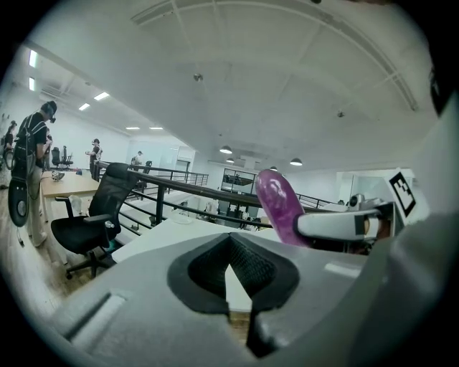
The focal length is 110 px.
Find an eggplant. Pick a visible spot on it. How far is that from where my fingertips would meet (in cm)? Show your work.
Where the fingertips would meet: pixel (237, 231), depth ≈ 11.0 cm
Eggplant: pixel (281, 207), depth ≈ 12.0 cm
Forward = object depth - fingertip depth = 12.0 - 11.0 = 1.0 cm
Right of the fingertips ≈ 5.4 cm
Down from the fingertips ≈ -2.3 cm
Distance = √(forward² + right² + down²) = √(1.0² + 5.4² + (-2.3)²) = 6.0 cm
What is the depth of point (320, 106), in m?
2.221
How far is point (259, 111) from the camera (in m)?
3.332
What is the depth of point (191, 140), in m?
4.299
